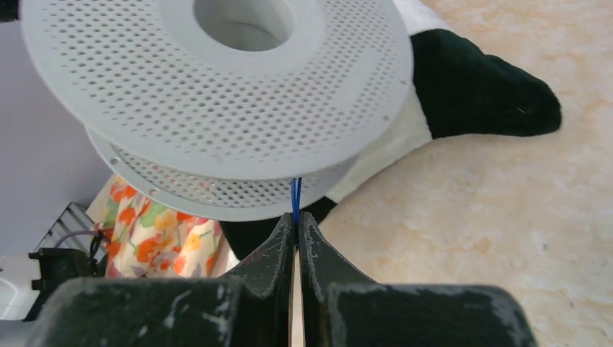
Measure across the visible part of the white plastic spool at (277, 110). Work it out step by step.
True size ≈ 14.8 cm
Opposite edges: (70, 110), (398, 110)
Size in pixels = 398 - 70 = 328 px
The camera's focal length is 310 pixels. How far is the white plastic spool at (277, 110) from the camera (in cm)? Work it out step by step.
Depth = focal length · true size / size in pixels = 310 · 14.8 / 328 = 14.0 cm
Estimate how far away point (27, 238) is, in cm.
64.1
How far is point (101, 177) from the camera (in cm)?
71.2
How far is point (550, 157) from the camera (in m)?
0.356
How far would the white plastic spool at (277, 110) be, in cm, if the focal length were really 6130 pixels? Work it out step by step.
Depth = focal length · true size / size in pixels = 6130 · 14.8 / 328 = 276.6 cm
